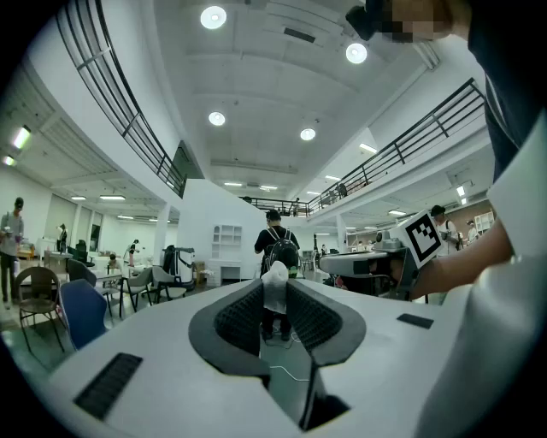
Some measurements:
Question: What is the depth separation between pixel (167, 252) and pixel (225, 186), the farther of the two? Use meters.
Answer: 8.53m

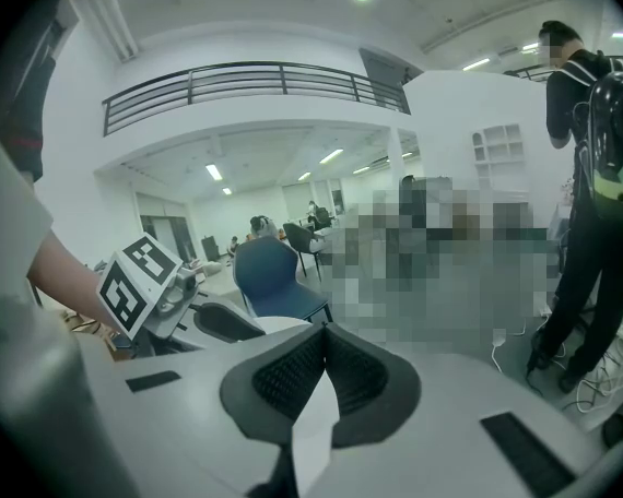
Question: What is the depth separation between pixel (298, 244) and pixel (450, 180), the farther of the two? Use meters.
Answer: 0.75m

